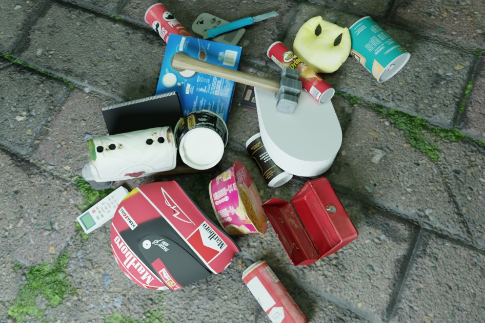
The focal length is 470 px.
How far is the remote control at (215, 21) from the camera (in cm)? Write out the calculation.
Opposite edges: (194, 21), (240, 40)
Physical span across the line of sight: about 14.5 cm
Apparent span = sqrt((240 - 194)^2 + (40 - 21)^2) = 50 px
Distance from the camera = focal length * physical span / apparent span = 470 * 14.5 / 50 = 136.3 cm
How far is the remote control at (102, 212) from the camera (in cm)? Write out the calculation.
Opposite edges: (80, 225), (128, 191)
Physical span across the line of sight: about 15.0 cm
Apparent span = sqrt((128 - 80)^2 + (225 - 191)^2) = 59 px
Distance from the camera = focal length * physical span / apparent span = 470 * 15.0 / 59 = 119.5 cm
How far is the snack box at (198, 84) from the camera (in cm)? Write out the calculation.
Opposite edges: (200, 38), (185, 114)
Physical span across the line of sight: about 20.3 cm
Apparent span = sqrt((200 - 185)^2 + (114 - 38)^2) = 77 px
Distance from the camera = focal length * physical span / apparent span = 470 * 20.3 / 77 = 123.9 cm
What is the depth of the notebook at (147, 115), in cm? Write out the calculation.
Opposite edges: (106, 125), (181, 108)
Physical span across the line of sight: about 20.0 cm
Apparent span = sqrt((181 - 106)^2 + (125 - 108)^2) = 77 px
Distance from the camera = focal length * physical span / apparent span = 470 * 20.0 / 77 = 122.1 cm
